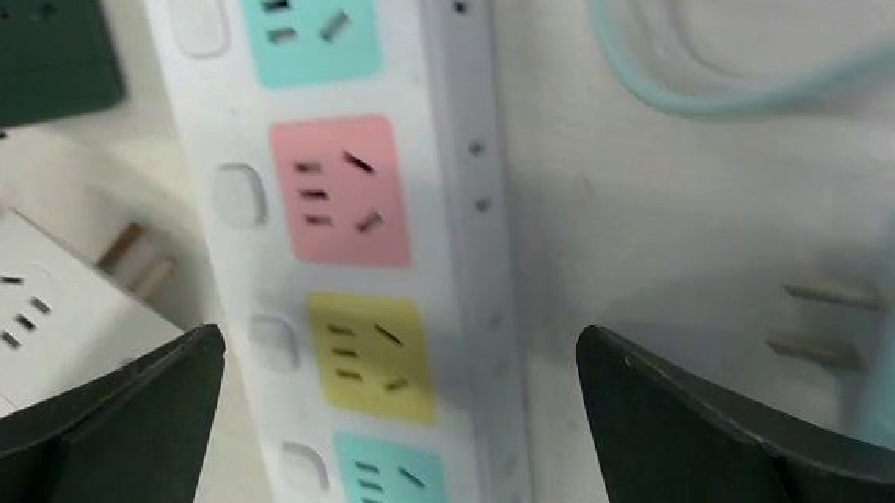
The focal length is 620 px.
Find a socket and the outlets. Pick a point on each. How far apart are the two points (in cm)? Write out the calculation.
Socket: pixel (473, 117), depth ≈ 13.1 cm
Outlets: pixel (347, 187), depth ≈ 13.7 cm
Gap in the image plane ≈ 3.1 cm
Depth gap = 13.7 - 13.1 = 0.6 cm
Distance = sqrt(gap in the image plane^2 + depth gap^2) = sqrt(3.1^2 + 0.6^2) = 3.2 cm
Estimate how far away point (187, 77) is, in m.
0.15
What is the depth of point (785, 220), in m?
0.12
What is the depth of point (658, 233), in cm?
13.9
